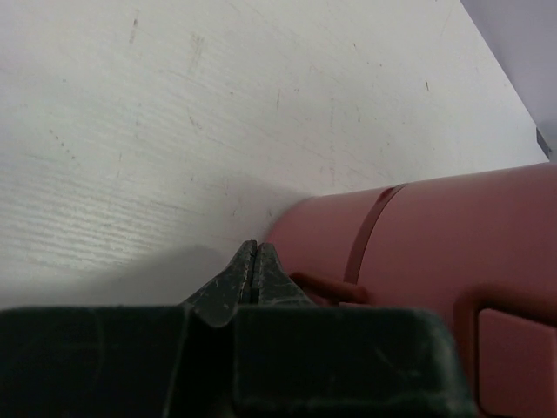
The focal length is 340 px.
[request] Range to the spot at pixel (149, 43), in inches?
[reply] about 6.2 in
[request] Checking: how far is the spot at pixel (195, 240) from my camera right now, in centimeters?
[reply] about 16.6 cm
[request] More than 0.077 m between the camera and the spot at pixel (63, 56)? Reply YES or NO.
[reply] YES
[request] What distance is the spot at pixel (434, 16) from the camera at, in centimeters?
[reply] about 37.9 cm
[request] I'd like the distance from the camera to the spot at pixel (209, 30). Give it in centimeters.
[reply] about 18.1 cm
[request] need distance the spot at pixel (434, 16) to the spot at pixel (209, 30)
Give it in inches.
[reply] about 12.5 in
